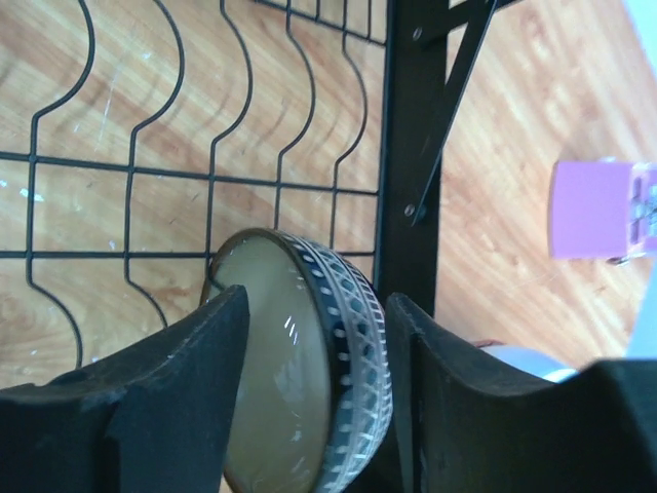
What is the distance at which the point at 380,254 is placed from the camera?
26.4 cm

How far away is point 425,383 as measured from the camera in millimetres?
80

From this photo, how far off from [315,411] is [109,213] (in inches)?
5.36

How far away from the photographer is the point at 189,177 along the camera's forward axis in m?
0.205

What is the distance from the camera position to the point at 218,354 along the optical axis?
0.350 ft

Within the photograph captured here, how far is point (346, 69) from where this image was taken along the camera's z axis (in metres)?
0.274

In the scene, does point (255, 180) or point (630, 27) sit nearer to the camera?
point (255, 180)

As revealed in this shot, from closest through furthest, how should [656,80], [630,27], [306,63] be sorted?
[306,63]
[630,27]
[656,80]

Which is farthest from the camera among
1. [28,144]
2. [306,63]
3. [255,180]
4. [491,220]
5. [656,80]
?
[656,80]

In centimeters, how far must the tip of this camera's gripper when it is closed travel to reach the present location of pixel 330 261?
2.2

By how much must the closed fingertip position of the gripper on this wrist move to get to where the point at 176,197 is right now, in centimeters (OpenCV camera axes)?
(-7.2, -4.2, 7.3)

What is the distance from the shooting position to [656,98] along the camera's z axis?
0.536 m

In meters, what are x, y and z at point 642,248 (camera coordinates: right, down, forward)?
(0.268, 0.001, 0.370)

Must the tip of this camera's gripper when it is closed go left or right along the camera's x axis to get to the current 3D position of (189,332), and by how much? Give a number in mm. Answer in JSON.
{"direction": "left", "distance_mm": 27}

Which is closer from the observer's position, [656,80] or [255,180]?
[255,180]

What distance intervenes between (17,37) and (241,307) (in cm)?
15.6

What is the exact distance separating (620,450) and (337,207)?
0.760ft

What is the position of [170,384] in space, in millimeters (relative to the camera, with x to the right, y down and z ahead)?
(-28, 24, 78)

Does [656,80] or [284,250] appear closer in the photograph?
[284,250]

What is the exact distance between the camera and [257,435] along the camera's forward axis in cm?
15.9

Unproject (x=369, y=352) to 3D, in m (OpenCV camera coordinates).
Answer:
(0.014, 0.035, 0.147)

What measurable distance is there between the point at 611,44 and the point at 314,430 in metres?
0.526

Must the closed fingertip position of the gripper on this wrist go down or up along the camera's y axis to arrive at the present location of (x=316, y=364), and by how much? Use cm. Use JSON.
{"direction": "down", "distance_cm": 2.1}

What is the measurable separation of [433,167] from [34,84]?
18.5 centimetres

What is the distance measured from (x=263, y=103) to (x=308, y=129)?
3.2 centimetres

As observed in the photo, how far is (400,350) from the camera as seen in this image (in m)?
0.103

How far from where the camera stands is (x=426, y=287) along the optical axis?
0.766 feet
